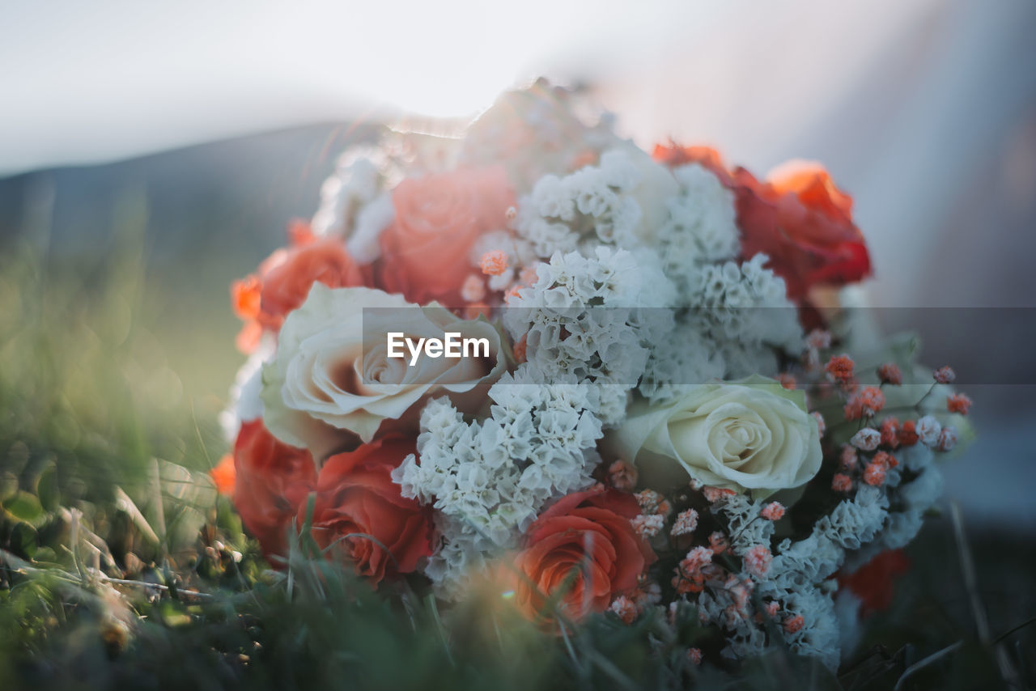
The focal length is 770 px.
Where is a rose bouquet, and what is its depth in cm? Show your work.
Pixel: (585, 383)
Edge pixels: (233, 300), (938, 472)
Apparent span = sqrt((938 - 233)^2 + (472 - 300)^2) = 726 px
Actual span ≈ 23.2 cm
Distance from the camera = focal length * actual span / apparent span = 770 * 23.2 / 726 = 24.6 cm
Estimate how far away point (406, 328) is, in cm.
24.4
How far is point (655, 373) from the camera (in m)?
0.246
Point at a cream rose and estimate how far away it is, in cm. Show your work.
Pixel: (362, 366)
Edge pixels: (260, 395), (496, 332)
Apparent span = sqrt((496 - 260)^2 + (395 - 332)^2) = 244 px
Actual span ≈ 7.8 cm
Distance from the camera = focal length * actual span / apparent span = 770 * 7.8 / 244 = 24.6 cm
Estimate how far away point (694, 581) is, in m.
0.231
